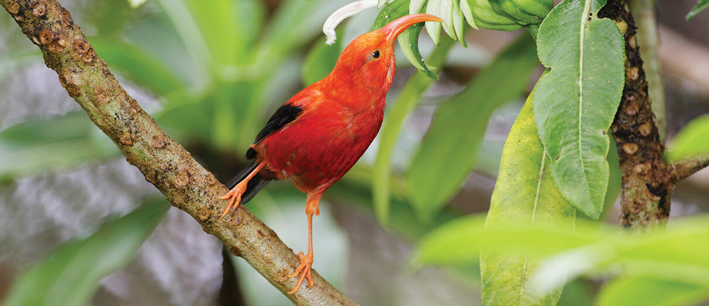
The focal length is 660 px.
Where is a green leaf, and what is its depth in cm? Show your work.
Pixel: (394, 130)
Opposite edges: (377, 218), (444, 39)
Size in pixels = √((444 - 377)² + (218 - 39)²) = 191 px
Physical size ≈ 11.7 cm
Depth = focal length × physical size / size in pixels = 660 × 11.7 / 191 = 40.4 cm
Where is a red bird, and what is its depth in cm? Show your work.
Pixel: (324, 126)
Opposite edges: (220, 218), (407, 16)
Size in pixels = √((407 - 220)² + (218 - 16)²) = 275 px
Physical size ≈ 12.3 cm
Depth = focal length × physical size / size in pixels = 660 × 12.3 / 275 = 29.5 cm
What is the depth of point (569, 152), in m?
0.263
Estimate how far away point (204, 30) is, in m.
0.563
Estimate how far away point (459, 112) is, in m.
0.449
